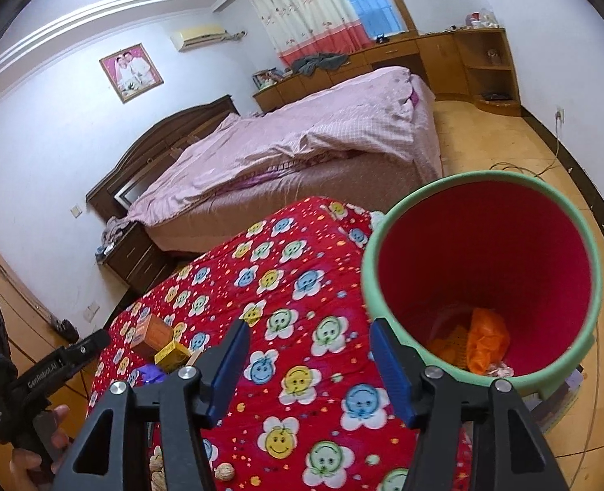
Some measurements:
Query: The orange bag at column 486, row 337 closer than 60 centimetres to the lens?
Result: Yep.
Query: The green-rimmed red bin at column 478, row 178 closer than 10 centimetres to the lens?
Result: Nope.
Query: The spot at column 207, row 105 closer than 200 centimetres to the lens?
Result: Nope.
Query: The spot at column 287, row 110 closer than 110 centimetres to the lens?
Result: Nope.
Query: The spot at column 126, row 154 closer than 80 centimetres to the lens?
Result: Nope.
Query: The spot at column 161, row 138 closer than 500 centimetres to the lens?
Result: Yep.
